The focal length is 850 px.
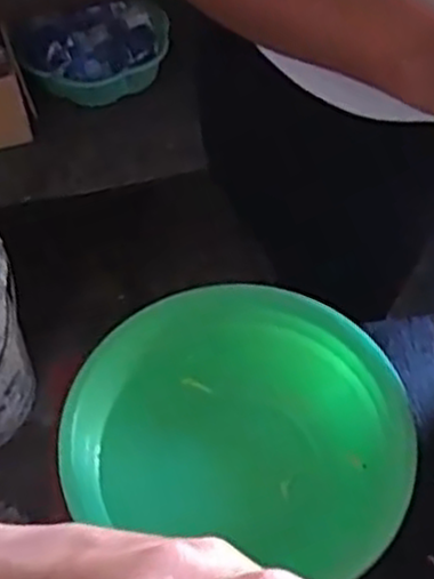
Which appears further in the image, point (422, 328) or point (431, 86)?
point (422, 328)

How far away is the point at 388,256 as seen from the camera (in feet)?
4.57

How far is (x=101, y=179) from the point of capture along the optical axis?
140.0cm

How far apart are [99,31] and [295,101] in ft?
1.18

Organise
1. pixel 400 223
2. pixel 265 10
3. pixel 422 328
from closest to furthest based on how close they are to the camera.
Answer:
pixel 265 10 → pixel 422 328 → pixel 400 223

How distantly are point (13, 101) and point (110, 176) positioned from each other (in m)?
0.20

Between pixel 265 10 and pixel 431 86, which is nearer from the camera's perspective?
pixel 431 86

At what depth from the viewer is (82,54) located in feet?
4.47

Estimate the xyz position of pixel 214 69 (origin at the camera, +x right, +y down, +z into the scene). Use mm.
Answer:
(-5, -358, 1362)

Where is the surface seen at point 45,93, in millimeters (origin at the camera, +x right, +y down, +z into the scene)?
(-280, -320, 1368)

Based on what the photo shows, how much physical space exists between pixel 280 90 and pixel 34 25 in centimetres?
40.3

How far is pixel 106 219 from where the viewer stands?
1415mm

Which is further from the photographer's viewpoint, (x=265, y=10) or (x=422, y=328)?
(x=422, y=328)

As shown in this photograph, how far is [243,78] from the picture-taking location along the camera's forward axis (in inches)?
51.70

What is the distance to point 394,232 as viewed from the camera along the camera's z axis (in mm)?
1361

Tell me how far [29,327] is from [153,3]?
0.59 metres

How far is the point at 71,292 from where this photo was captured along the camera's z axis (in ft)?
4.76

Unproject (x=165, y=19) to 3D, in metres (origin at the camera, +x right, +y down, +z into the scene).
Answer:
(-0.089, -0.463, 1.441)

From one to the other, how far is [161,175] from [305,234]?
25.9 centimetres

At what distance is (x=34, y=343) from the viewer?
1484 millimetres

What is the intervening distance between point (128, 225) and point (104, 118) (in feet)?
0.60

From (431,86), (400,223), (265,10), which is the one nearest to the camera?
(431,86)

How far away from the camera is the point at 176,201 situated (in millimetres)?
1415
